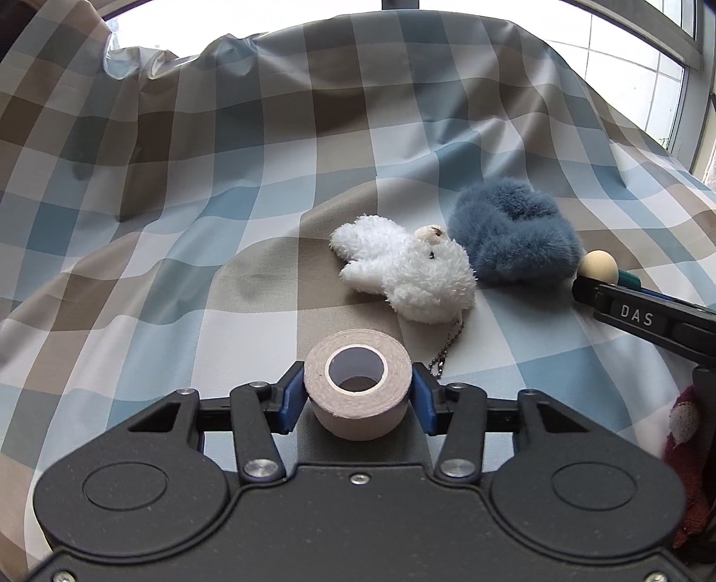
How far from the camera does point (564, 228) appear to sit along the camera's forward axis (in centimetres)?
19.8

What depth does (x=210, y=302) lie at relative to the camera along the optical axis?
0.682 ft

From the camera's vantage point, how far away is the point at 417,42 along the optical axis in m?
0.335

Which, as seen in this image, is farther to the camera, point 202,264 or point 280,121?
point 280,121

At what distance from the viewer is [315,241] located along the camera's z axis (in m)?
0.245

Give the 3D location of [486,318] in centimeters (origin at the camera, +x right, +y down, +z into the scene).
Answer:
(8.0, 1.7, 20.1)

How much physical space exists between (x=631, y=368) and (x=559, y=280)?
0.082m

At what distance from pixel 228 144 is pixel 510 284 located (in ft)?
1.116

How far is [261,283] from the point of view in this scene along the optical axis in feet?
0.730

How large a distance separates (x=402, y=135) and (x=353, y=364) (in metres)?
0.292

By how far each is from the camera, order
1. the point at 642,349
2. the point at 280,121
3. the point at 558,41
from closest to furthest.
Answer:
1. the point at 642,349
2. the point at 280,121
3. the point at 558,41

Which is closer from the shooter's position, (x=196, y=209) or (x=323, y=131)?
(x=196, y=209)

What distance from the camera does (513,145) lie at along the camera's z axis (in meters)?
0.328

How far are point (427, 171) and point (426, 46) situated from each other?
210 mm

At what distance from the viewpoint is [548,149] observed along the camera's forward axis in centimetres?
33.8

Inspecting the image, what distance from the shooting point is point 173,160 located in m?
0.333

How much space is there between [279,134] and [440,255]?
0.904 feet

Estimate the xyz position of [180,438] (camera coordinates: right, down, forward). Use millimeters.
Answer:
(-43, 35, 66)

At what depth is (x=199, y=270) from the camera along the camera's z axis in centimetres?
24.3

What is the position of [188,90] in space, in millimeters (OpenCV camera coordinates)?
(-209, -244, 312)

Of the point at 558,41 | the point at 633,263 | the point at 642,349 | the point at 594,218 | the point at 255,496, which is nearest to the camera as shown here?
the point at 255,496

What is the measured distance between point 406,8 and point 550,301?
20.85 inches
